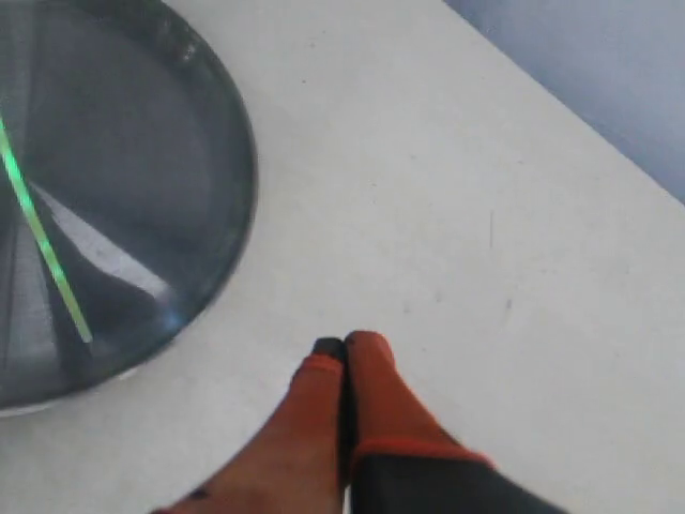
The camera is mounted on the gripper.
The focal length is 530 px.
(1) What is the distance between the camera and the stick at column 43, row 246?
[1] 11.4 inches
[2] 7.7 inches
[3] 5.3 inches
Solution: 1
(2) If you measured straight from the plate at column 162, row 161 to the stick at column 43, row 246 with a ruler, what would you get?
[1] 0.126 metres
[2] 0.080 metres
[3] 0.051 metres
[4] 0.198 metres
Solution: 2
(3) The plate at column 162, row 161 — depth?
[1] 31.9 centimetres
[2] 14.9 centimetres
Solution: 1
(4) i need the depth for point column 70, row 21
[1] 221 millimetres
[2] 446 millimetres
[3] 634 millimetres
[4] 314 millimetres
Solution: 4
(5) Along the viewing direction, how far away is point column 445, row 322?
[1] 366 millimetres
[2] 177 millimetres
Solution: 1
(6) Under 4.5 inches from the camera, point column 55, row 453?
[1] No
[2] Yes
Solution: 1
